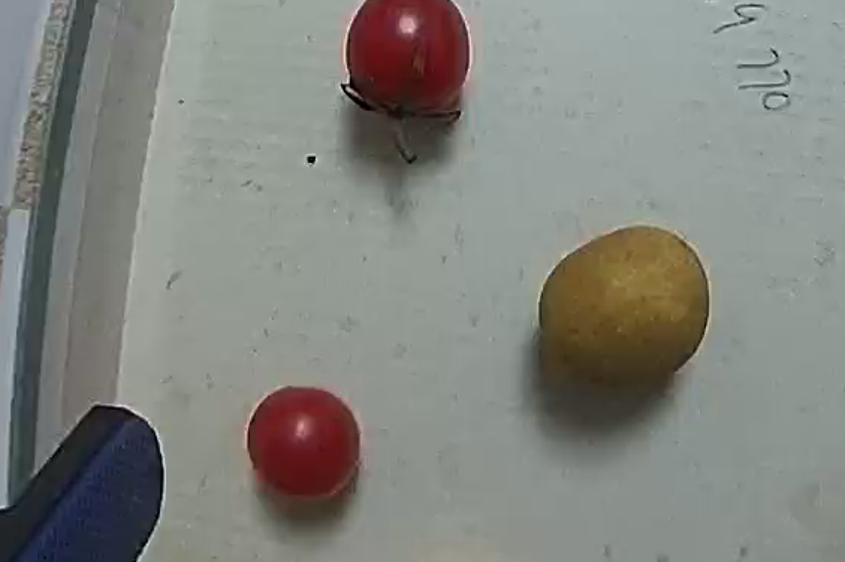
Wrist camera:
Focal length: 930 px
Input: Would shifting the tan longan seen at x=622, y=305 to the right, in the camera's view, reduce its clearance from the smaller red tomato seen at x=304, y=443?
Output: no
Input: If the smaller red tomato seen at x=304, y=443 should be pushed toward the tan longan seen at x=622, y=305, do the fingers go on its left or right side in the camera image?
Output: left
